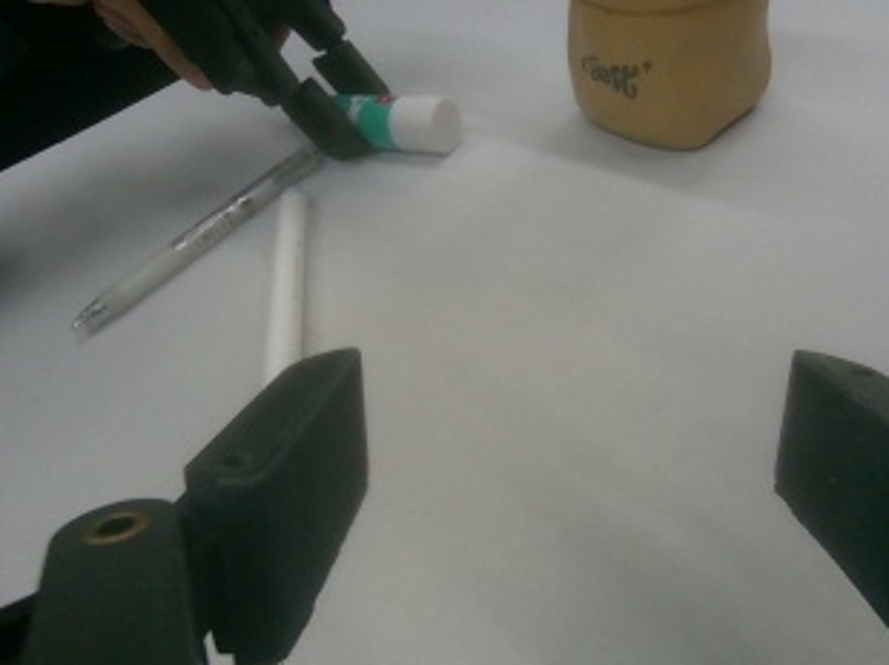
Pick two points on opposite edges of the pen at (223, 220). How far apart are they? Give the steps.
Real size ≈ 14.1 cm
Edge pixels: (76, 331), (317, 151)
Apparent size = √((317 − 76)² + (331 − 151)²) = 301 px
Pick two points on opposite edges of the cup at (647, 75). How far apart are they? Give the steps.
Real size ≈ 8.2 cm
Edge pixels: (572, 75), (769, 75)
Apparent size = 769 − 572 = 197 px
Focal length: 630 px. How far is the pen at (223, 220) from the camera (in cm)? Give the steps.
Distance from the camera = focal length × real size ÷ apparent size = 630 × 14.1 ÷ 301 = 29.5 cm
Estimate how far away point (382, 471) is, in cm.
18.9
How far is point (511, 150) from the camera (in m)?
0.30
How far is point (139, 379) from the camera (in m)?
0.24
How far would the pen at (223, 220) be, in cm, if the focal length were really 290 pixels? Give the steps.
Distance from the camera = focal length × real size ÷ apparent size = 290 × 14.1 ÷ 301 = 13.6 cm
